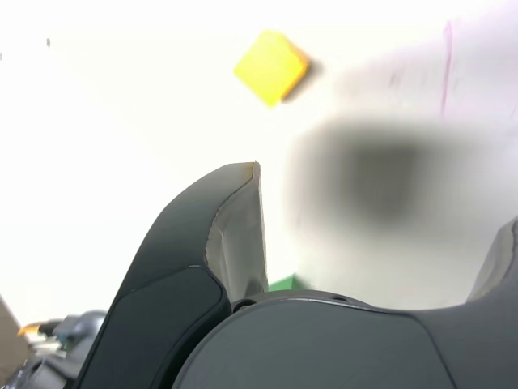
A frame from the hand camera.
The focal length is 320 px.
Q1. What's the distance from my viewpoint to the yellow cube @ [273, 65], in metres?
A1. 0.233m

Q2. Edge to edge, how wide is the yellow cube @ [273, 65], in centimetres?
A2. 4.2cm

